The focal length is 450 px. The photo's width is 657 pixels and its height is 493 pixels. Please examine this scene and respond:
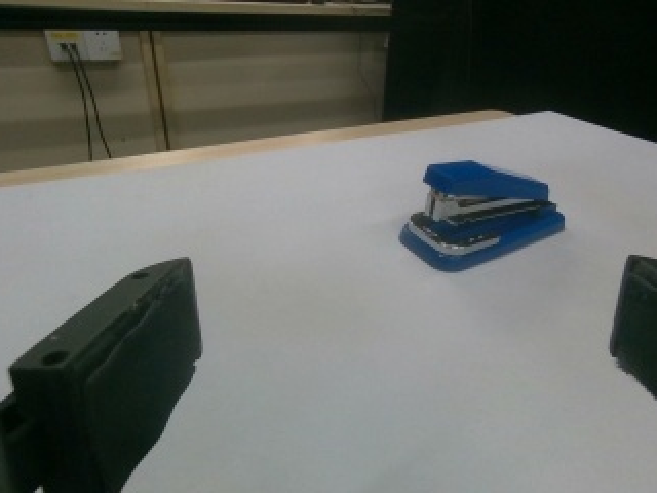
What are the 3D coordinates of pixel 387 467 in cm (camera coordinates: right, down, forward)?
(2.3, 8.5, 17.1)

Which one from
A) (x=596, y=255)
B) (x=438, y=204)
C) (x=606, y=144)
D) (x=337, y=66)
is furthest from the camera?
(x=337, y=66)

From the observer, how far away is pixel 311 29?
1470mm

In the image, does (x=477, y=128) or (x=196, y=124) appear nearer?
(x=477, y=128)

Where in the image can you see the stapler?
[479, 214]

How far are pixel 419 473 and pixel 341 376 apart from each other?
5.6cm

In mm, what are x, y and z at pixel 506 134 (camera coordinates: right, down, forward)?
(232, -146, 566)

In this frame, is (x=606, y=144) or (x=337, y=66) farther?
(x=337, y=66)

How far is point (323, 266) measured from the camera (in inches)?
11.40

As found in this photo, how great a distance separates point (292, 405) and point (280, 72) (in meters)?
1.57

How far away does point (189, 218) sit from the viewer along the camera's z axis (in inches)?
13.37

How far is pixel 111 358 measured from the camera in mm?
63

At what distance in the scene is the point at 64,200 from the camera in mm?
357

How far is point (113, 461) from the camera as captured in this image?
6.3 centimetres

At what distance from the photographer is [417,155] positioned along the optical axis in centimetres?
47.8

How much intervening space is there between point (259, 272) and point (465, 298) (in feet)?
0.42

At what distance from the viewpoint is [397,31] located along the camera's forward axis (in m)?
1.47

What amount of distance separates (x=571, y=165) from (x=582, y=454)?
1.260ft
